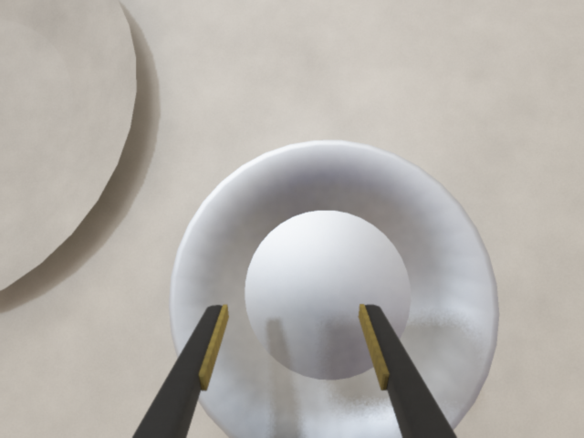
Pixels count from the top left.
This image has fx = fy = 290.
How far is the plate at (313, 280) from where the picture was taken, in centimeters?
16

How far does the spot at (411, 92) lie from the point of view of this shot, in centimeters?
18

Checking: how far is the plate at (313, 280) from the spot at (419, 338), in centimeters?
6

what depth is the spot at (284, 269) at
I need it in centimeters.
16

What's the distance from my viewpoint to the spot at (35, 388), in centimeters?
16

the depth at the spot at (19, 172), in centimeters?
18

Distance of the spot at (35, 388) relative to the spot at (411, 92), in centimeters?
28

